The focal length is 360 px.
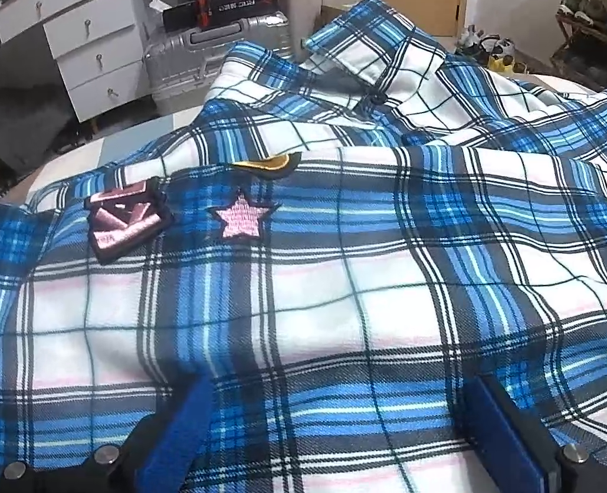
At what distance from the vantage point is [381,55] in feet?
0.760

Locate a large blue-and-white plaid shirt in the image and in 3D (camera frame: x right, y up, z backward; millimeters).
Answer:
[400,296], at (30, -15, -111)

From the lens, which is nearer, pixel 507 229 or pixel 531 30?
pixel 507 229

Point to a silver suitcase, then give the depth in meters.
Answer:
[211, 54], 1.010 meters

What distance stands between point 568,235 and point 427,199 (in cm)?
7.1

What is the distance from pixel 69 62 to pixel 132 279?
1.415 meters

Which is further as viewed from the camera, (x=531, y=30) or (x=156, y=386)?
(x=531, y=30)

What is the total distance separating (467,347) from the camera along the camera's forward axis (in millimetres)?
98

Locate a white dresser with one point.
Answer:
(64, 36)

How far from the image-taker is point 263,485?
0.258ft

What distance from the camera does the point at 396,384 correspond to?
9.6 cm

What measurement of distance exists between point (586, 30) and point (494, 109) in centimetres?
135.2

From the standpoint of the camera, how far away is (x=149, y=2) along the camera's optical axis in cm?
110.7

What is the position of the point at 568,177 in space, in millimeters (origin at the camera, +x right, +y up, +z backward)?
(139, 41, -155)

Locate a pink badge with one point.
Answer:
(125, 219)

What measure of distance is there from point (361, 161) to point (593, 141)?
185 mm

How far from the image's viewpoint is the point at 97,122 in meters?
1.235

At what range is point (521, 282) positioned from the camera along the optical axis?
115 millimetres

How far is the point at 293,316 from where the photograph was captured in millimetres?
106

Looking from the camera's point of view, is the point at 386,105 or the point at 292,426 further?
the point at 386,105

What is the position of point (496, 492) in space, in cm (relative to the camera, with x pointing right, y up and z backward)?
(5.0, -6.4, -7.0)
